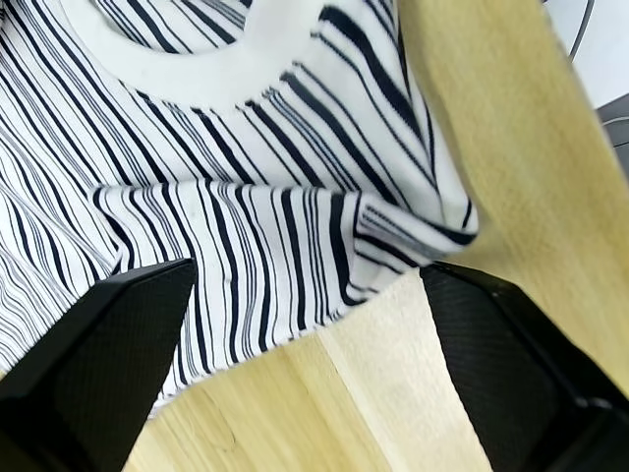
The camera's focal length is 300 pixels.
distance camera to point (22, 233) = 0.178 metres
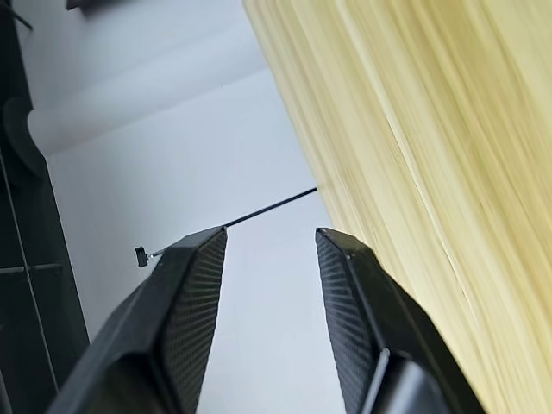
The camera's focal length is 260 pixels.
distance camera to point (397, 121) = 0.285 metres
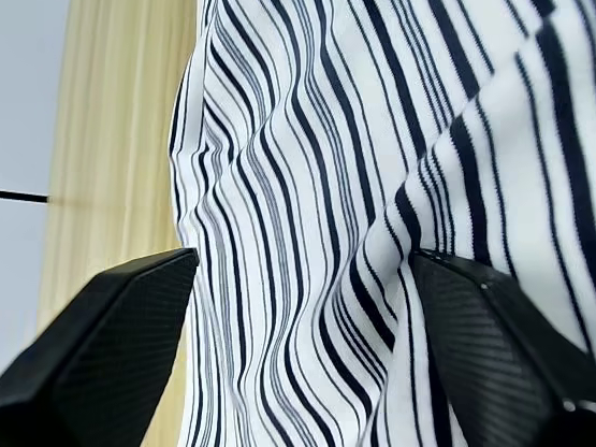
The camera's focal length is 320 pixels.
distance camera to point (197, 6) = 0.211 metres
